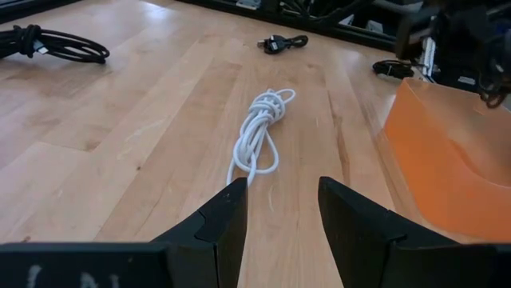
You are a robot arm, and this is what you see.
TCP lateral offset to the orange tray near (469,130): Right: 26.1 centimeters.
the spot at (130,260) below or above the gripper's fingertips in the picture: Below.
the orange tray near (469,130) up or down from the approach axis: Down.
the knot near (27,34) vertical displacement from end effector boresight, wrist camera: Up: 7.5 centimeters.
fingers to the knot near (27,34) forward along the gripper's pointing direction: 21.4 centimeters.
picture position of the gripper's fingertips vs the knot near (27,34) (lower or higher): Lower.
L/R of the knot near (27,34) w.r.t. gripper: Left.
